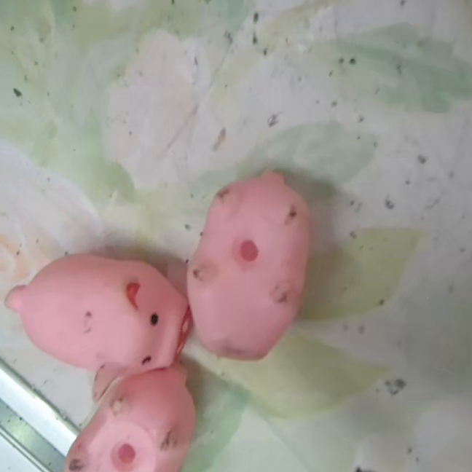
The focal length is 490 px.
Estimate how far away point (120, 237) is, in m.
0.159
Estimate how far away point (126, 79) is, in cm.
15.2
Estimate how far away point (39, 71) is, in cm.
15.5
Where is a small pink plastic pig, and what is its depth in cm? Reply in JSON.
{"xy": [246, 275], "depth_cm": 12.7}
